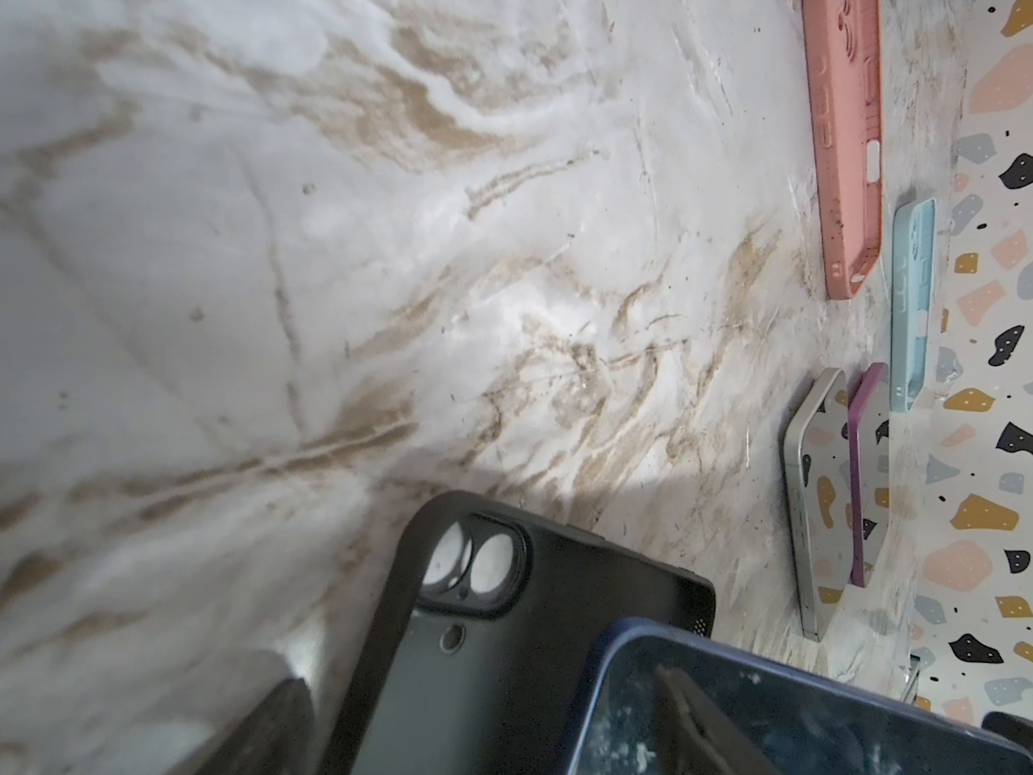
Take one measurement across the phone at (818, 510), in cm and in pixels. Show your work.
Actual size: about 14.7 cm
Endpoints: (813, 384), (823, 633)
Size in the image = sqrt((823 - 813)^2 + (633 - 384)^2) = 249 px
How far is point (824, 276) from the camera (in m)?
0.275
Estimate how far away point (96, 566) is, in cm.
7.5
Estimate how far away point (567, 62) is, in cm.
13.1
